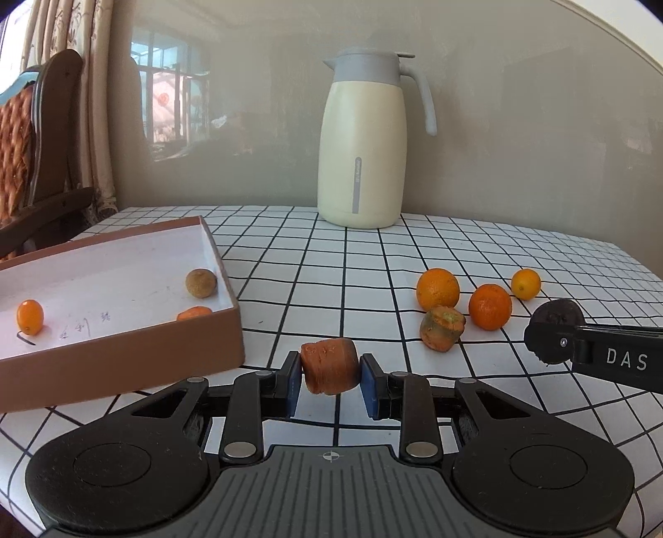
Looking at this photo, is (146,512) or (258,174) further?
(258,174)

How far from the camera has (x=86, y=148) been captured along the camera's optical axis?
469mm

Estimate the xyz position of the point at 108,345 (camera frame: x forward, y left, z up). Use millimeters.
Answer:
(140, 126, -34)

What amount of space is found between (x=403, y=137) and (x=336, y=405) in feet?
1.253

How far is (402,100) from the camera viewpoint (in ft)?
1.250

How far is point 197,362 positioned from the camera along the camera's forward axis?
0.580ft

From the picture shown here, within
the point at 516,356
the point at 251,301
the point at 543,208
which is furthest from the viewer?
the point at 543,208

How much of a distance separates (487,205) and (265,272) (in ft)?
1.506

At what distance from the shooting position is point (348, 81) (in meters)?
0.356

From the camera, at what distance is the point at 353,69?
0.346 m

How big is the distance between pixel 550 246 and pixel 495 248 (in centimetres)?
14.7

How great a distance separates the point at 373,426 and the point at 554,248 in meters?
0.480

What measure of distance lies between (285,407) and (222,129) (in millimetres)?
564

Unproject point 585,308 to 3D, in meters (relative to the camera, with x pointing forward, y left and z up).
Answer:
(0.271, -0.295, -0.025)

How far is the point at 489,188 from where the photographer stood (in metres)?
0.523

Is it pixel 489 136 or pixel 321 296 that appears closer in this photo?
pixel 321 296

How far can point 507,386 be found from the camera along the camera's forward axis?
183mm

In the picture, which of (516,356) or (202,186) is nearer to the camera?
(516,356)

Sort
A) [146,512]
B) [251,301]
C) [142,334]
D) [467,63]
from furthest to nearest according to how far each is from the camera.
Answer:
[467,63], [251,301], [142,334], [146,512]

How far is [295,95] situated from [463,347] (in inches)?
19.38

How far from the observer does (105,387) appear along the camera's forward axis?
150 mm

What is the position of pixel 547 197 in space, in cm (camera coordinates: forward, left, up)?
(51.4, -45.0, 18.6)

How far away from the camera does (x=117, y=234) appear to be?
29.0 cm
